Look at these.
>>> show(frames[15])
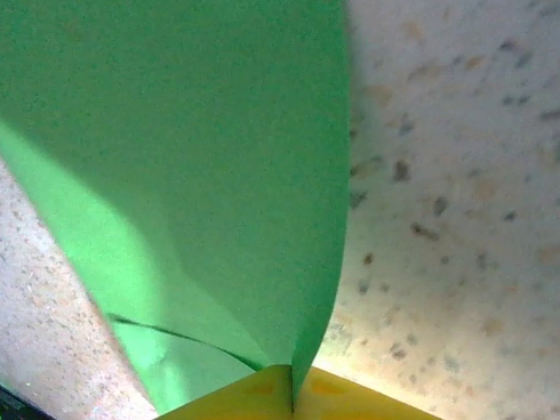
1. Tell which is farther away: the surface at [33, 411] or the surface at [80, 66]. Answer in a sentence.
Of the surface at [33, 411] and the surface at [80, 66], the one farther from the camera is the surface at [33, 411].
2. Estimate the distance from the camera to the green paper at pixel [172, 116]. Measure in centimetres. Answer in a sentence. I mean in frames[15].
The z-distance from the camera to the green paper at pixel [172, 116] is 8.1 centimetres.
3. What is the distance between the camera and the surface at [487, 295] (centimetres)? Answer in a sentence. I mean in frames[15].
The surface at [487, 295] is at a depth of 6.6 centimetres.
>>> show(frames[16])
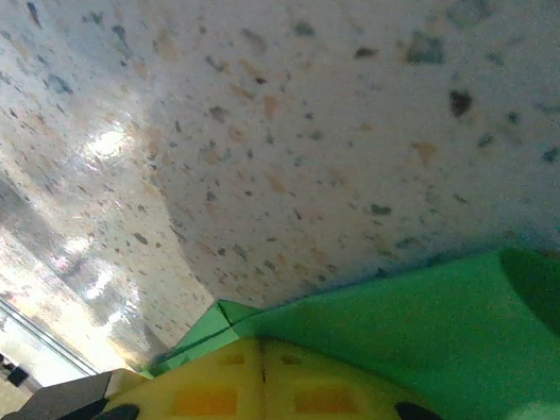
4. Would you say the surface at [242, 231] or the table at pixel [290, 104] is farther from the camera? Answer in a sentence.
Comparing the surface at [242, 231] with the table at pixel [290, 104], the object at greater depth is the surface at [242, 231].
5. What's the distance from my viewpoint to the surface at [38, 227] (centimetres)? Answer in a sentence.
In camera coordinates, the surface at [38, 227] has a depth of 12.6 centimetres.
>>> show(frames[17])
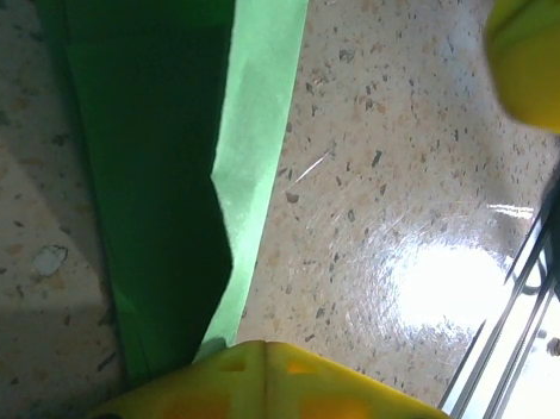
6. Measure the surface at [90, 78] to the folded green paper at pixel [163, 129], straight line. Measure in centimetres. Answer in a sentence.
Between the surface at [90, 78] and the folded green paper at pixel [163, 129], the distance is 1.3 centimetres.
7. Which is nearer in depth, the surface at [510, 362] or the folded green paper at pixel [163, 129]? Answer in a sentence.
The surface at [510, 362] and the folded green paper at pixel [163, 129] differ in depth, and the closer of them is the folded green paper at pixel [163, 129].
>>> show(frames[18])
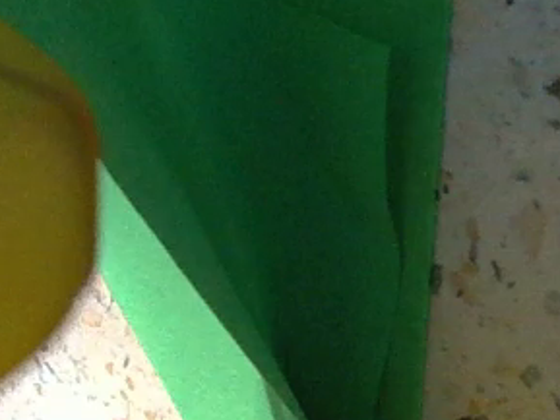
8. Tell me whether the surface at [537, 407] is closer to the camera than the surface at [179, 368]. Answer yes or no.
yes
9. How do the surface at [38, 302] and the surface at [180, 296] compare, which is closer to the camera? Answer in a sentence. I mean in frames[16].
The nearer to the camera, of the surface at [38, 302] and the surface at [180, 296], is the surface at [180, 296].
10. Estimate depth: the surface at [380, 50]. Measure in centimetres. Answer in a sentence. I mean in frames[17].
The camera sees the surface at [380, 50] at a depth of 12.1 centimetres.
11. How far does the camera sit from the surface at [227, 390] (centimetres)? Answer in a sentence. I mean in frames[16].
The range from the camera to the surface at [227, 390] is 7.0 centimetres.
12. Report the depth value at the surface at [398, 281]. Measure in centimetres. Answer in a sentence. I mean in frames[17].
The surface at [398, 281] sits 13.8 centimetres from the camera.
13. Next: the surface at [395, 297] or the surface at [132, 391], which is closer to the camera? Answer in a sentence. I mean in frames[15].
The nearer to the camera, of the surface at [395, 297] and the surface at [132, 391], is the surface at [395, 297].
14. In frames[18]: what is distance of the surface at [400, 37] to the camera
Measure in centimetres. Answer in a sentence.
Measured from the camera, the surface at [400, 37] is 7.1 centimetres away.
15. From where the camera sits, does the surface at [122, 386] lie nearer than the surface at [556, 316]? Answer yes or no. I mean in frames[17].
yes
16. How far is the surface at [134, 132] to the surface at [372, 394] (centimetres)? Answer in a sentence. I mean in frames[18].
The distance of the surface at [134, 132] from the surface at [372, 394] is about 3.8 centimetres.
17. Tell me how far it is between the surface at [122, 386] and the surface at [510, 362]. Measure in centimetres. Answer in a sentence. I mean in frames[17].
Going straight from the surface at [122, 386] to the surface at [510, 362] covers 20.1 centimetres.
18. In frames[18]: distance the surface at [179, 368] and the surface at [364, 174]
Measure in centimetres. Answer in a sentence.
The direct distance between the surface at [179, 368] and the surface at [364, 174] works out to 4.6 centimetres.
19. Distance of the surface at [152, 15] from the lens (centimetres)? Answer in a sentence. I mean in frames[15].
The picture puts the surface at [152, 15] at a depth of 7.0 centimetres.
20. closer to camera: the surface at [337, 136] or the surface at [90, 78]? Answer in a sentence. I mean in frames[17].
Checking the surface at [337, 136] against the surface at [90, 78], the one with less depth is the surface at [90, 78].
